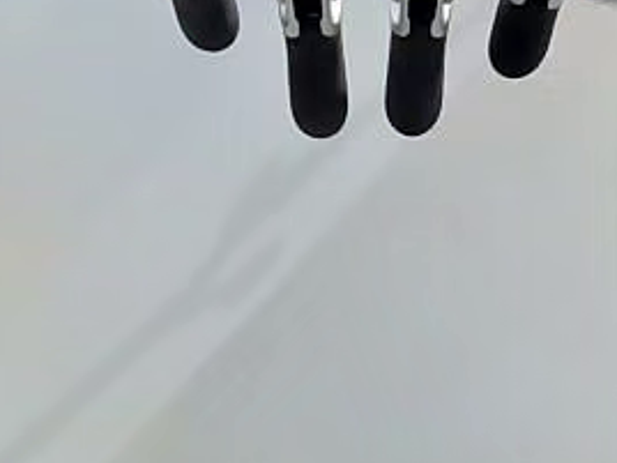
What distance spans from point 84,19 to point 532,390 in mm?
301

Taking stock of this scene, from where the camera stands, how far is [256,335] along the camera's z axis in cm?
36.8

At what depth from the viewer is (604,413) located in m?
0.39

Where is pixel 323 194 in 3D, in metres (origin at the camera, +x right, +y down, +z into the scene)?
(0.008, -0.020, 0.380)

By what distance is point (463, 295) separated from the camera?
15.28 inches

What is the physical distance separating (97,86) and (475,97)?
203 millimetres

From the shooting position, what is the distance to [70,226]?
1.157ft

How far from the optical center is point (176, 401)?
1.178ft

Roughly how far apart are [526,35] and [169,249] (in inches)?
9.12

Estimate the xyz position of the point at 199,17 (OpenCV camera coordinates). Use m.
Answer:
(-0.026, -0.052, 0.170)

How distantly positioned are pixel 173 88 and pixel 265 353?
5.55 inches

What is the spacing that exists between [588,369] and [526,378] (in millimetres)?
37

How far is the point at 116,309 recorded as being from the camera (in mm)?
356

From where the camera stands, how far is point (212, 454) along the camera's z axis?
361mm

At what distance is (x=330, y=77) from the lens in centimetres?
18.0

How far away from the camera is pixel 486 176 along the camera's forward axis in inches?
15.58

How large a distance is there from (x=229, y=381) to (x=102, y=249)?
88 millimetres

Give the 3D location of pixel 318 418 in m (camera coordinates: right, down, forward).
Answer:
(0.006, 0.091, 0.371)
